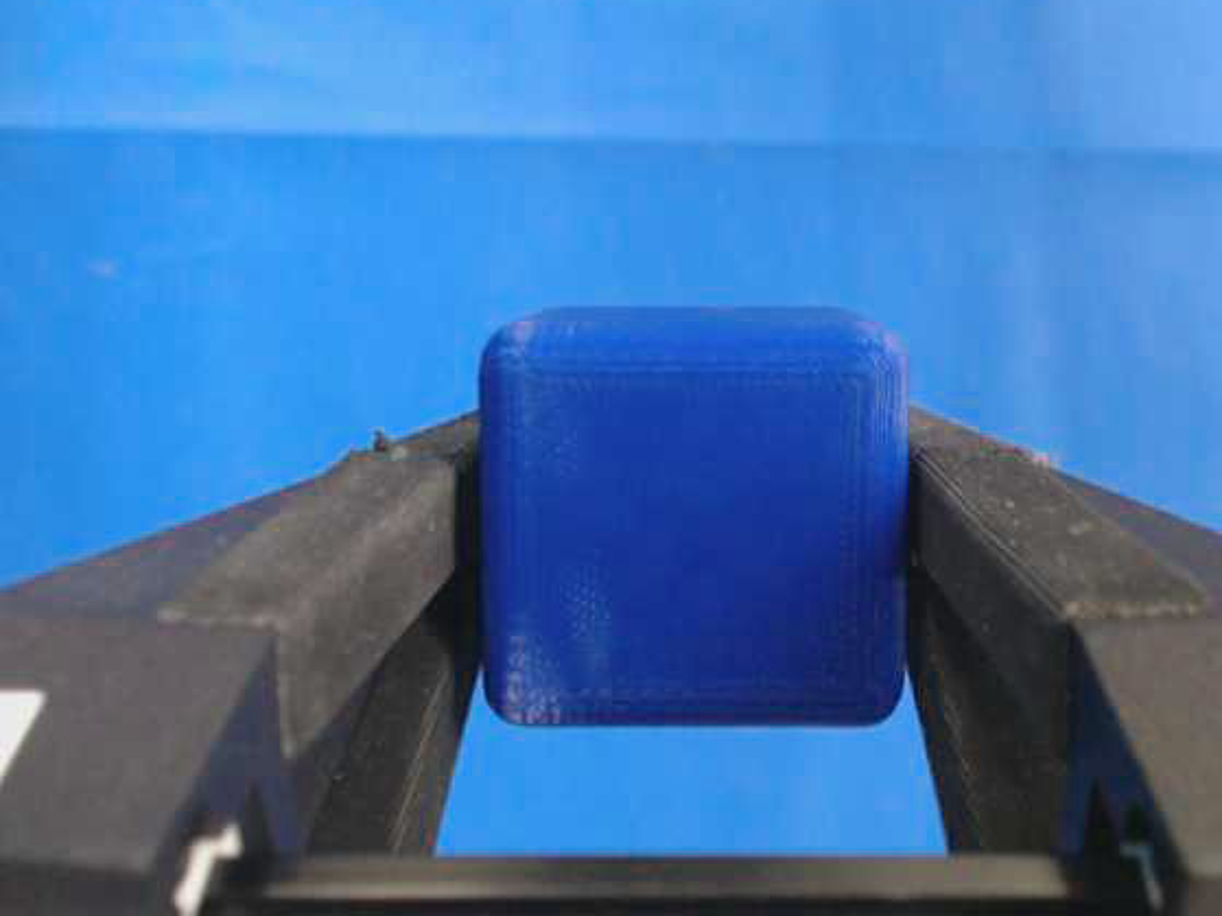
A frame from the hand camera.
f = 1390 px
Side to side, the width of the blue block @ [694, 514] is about 42 millimeters.
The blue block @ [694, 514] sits 135 millimeters from the camera.
